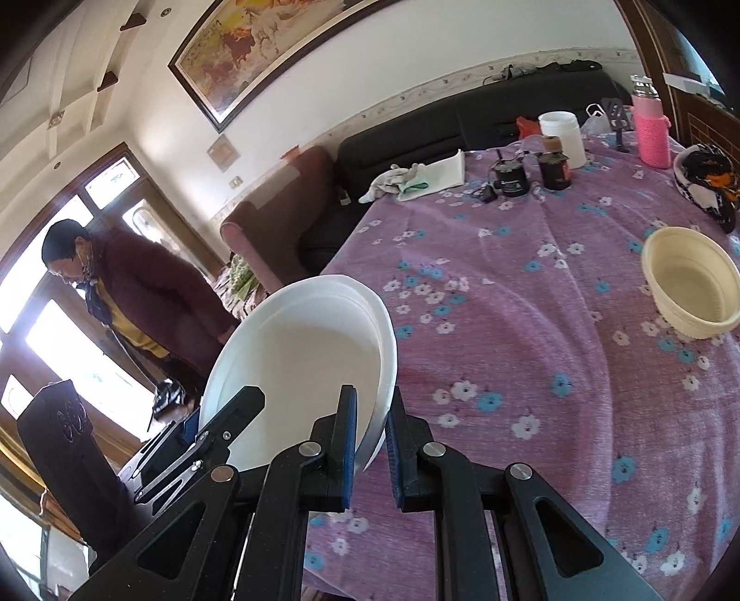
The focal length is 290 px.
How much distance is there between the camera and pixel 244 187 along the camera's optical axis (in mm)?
2313

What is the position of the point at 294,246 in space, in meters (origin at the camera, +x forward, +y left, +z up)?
(1.546, 0.407, 0.417)

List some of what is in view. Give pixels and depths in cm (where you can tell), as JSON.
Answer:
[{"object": "purple flowered cloth", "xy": [509, 324], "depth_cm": 28.1}, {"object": "white jar", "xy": [562, 134], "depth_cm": 34.8}, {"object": "pink bottle", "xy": [652, 134]}, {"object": "folded white cloth", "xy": [435, 178], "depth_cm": 63.4}, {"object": "dark red coat", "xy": [153, 287]}]

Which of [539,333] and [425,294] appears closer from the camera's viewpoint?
[539,333]

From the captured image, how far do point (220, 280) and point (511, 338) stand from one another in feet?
9.884

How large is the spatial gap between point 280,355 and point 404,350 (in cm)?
18.2

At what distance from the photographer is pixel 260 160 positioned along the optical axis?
6.657 ft

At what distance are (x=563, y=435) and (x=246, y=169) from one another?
2.740 meters

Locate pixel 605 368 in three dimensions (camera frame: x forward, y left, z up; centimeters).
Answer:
(18.2, -21.2, -4.3)

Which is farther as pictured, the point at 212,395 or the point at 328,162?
the point at 328,162

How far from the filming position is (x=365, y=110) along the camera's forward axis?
1.496 metres

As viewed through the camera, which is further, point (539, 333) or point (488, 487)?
point (539, 333)

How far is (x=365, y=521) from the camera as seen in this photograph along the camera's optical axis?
209 millimetres

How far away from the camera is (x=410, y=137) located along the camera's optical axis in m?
1.386

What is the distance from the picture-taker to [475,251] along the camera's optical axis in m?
0.389

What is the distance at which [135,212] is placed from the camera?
2.262 metres

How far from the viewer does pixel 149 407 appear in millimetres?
2226

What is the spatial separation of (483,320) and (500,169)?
1.014ft
